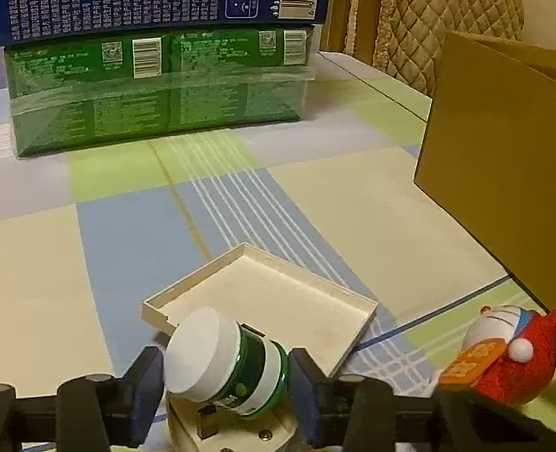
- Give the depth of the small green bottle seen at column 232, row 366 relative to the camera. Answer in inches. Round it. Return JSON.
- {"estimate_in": 5}
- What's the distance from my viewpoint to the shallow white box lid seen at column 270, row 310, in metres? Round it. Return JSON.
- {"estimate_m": 0.24}
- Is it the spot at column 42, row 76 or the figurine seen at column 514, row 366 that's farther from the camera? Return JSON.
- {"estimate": "spot at column 42, row 76"}
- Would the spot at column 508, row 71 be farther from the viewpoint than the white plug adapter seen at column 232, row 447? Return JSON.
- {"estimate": true}
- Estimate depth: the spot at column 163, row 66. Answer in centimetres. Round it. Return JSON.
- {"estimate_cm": 35}
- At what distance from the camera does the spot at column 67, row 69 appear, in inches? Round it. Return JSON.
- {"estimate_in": 12}
